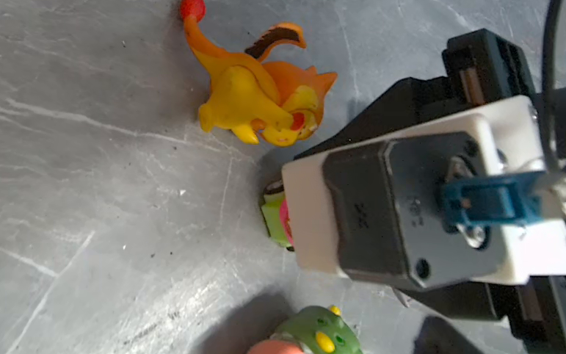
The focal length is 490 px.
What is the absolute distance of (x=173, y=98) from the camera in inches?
9.05

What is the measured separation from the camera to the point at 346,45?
1.061ft

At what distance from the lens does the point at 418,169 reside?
141 millimetres

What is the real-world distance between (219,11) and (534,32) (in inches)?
14.94

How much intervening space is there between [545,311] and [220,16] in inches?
6.90

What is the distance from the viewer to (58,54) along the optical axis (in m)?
0.19

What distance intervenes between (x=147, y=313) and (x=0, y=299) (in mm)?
61

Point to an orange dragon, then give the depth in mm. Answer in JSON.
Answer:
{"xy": [255, 89], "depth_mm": 220}

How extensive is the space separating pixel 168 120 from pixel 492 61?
0.438ft

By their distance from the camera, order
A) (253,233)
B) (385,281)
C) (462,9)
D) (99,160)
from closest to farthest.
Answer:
(385,281) < (99,160) < (253,233) < (462,9)

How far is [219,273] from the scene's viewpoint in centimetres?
24.0

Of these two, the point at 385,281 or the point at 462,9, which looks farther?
the point at 462,9

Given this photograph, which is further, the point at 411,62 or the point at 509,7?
the point at 509,7

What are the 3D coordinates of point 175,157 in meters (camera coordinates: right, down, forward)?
(-0.051, -0.009, 0.228)

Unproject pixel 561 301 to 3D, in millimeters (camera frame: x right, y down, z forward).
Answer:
(87, 34, 195)

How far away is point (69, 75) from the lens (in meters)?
0.19

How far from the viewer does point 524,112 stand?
17.9 cm

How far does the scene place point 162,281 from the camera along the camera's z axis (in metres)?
0.22
